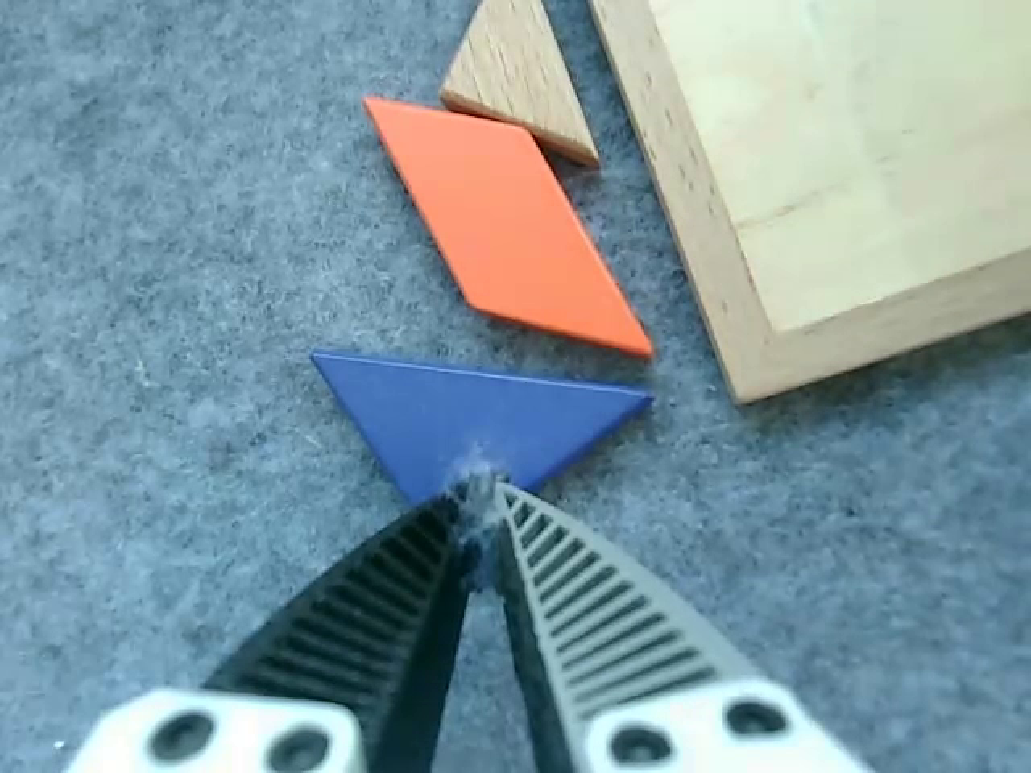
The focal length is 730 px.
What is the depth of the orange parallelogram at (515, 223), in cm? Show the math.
Real size: about 2.5 cm
Edge pixels: (448, 262), (564, 195)
Size in pixels = sqrt((564 - 448)^2 + (262 - 195)^2) = 134 px
Distance = focal length * real size / size in pixels = 730 * 2.5 / 134 = 13.6 cm
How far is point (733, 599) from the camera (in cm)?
12.9
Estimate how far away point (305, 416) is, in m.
0.150
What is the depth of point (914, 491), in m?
0.126
